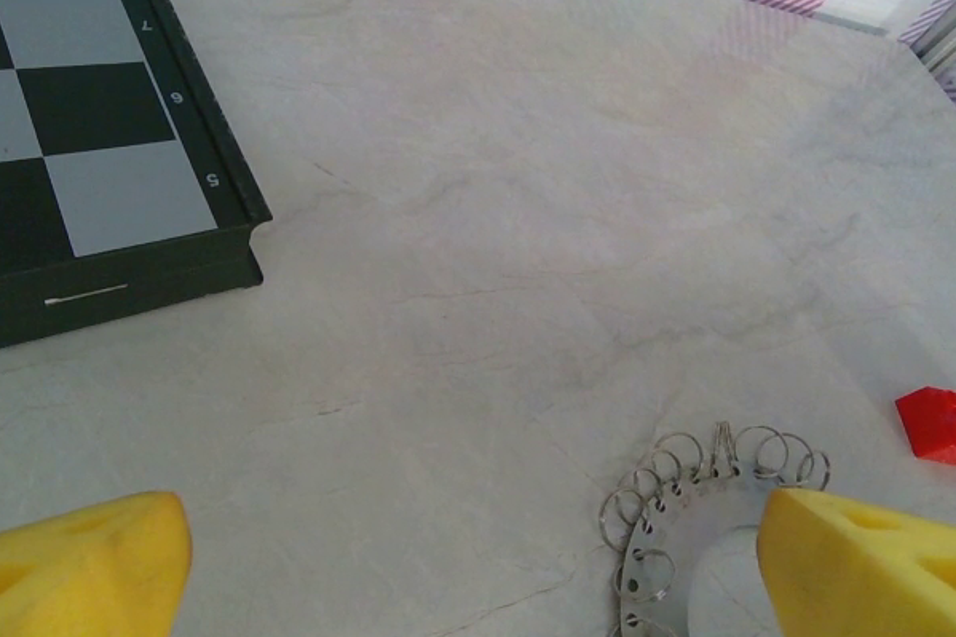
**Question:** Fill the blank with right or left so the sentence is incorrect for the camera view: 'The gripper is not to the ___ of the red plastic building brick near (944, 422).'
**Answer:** left

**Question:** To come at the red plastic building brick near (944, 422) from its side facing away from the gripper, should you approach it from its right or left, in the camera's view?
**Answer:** right

